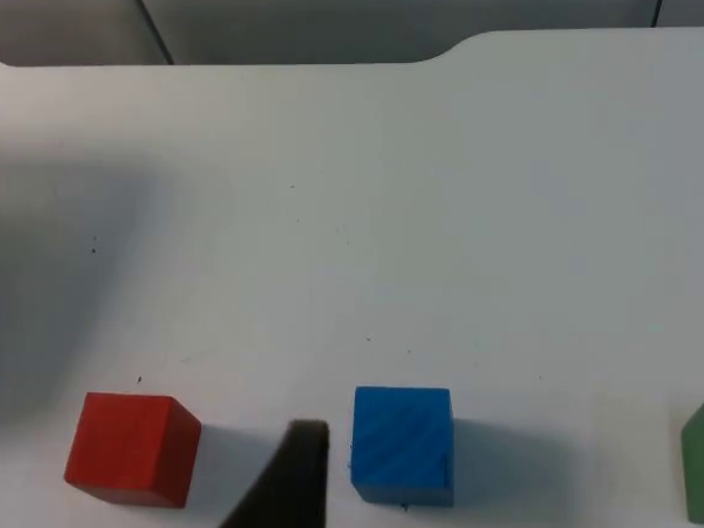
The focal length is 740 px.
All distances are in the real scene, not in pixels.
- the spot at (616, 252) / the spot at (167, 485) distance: 11.7 inches.
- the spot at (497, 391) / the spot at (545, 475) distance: 2.1 inches.
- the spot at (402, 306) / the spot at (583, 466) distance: 5.5 inches.
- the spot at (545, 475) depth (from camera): 15.7 inches.
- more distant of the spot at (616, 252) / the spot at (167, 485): The spot at (616, 252).
